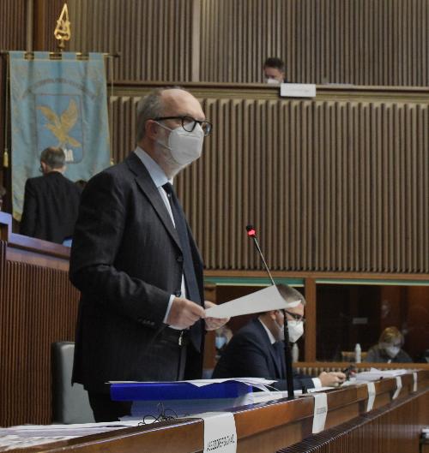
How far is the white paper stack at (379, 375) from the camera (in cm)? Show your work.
Edges: (352, 380), (408, 370)
Actual size across the line of sight ≈ 28.7 cm
Apparent size = √((408 − 352)² + (380 − 370)²) = 57 px
Focal length ≈ 1730 px
Depth = focal length × actual size / apparent size = 1730 × 28.7 / 57 = 871.1 cm
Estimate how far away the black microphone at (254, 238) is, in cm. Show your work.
Edges: (250, 224), (272, 285)
Actual size across the line of sight ≈ 18.1 cm
Apparent size = √((272 − 250)² + (285 − 224)²) = 65 px
Depth = focal length × actual size / apparent size = 1730 × 18.1 / 65 = 481.7 cm
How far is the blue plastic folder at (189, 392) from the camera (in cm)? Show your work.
Edges: (109, 392), (252, 389)
Actual size across the line of sight ≈ 29.5 cm
Apparent size = √((252 − 109)² + (392 − 389)²) = 143 px
Depth = focal length × actual size / apparent size = 1730 × 29.5 / 143 = 356.9 cm
